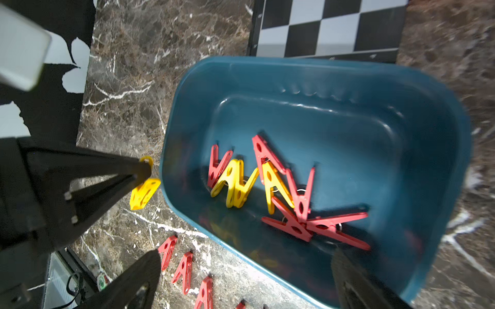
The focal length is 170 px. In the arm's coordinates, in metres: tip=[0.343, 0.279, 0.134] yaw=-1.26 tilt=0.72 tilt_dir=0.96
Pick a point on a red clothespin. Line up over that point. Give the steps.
Red clothespin: at (323, 226)
Where the gripper would land: (291, 217)
Error right in the picture ≈ 0.032 m
Error up in the picture ≈ -0.006 m
Picture right, in the arm's axes = (cos(yaw), sin(yaw)) = (cos(-1.26), sin(-1.26)) = (0.306, -0.952)
Picture up, in the arm's axes = (-sin(yaw), cos(yaw)) = (0.952, 0.306)
Move = error right * picture right + error up * picture up = 0.032 * (0.306, -0.952) + (-0.006) * (0.952, 0.306) = (0.004, -0.032) m
New position = tip + move = (0.343, 0.279) + (0.004, -0.032) = (0.347, 0.247) m
Length of the move = sqrt(0.004^2 + (-0.032)^2) = 0.032 m
Lined up before the move (within 0.02 m)? 0.032 >= 0.02, so no
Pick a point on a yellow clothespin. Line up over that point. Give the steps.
Yellow clothespin: at (272, 178)
Where the gripper would land: (291, 217)
Error right in the picture ≈ -0.020 m
Error up in the picture ≈ 0.039 m
Picture right, in the arm's axes = (cos(yaw), sin(yaw)) = (cos(-1.26), sin(-1.26)) = (0.306, -0.952)
Picture up, in the arm's axes = (-sin(yaw), cos(yaw)) = (0.952, 0.306)
Move = error right * picture right + error up * picture up = -0.020 * (0.306, -0.952) + 0.039 * (0.952, 0.306) = (0.031, 0.031) m
New position = tip + move = (0.343, 0.279) + (0.031, 0.031) = (0.374, 0.310) m
Length of the move = sqrt(0.031^2 + 0.031^2) = 0.044 m
Lined up before the move (within 0.02 m)? 0.044 >= 0.02, so no
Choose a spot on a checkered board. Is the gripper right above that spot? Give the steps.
Checkered board: at (329, 29)
Where the gripper would land: (291, 217)
Error right in the picture ≈ 0.043 m
Error up in the picture ≈ 0.171 m
Picture right, in the arm's axes = (cos(yaw), sin(yaw)) = (cos(-1.26), sin(-1.26)) = (0.306, -0.952)
Picture up, in the arm's axes = (-sin(yaw), cos(yaw)) = (0.952, 0.306)
Move = error right * picture right + error up * picture up = 0.043 * (0.306, -0.952) + 0.171 * (0.952, 0.306) = (0.176, 0.011) m
New position = tip + move = (0.343, 0.279) + (0.176, 0.011) = (0.519, 0.290) m
Length of the move = sqrt(0.176^2 + 0.011^2) = 0.176 m
Lined up (within 0.02 m)? 0.176 >= 0.02, so no
